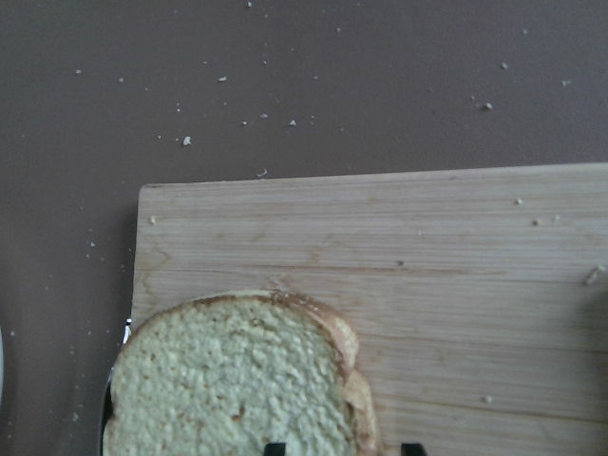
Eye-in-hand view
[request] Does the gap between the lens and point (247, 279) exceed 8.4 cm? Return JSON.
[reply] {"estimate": true}
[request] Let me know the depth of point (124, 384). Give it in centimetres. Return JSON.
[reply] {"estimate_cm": 18.3}
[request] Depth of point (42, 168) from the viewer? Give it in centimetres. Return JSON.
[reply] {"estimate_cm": 25.8}
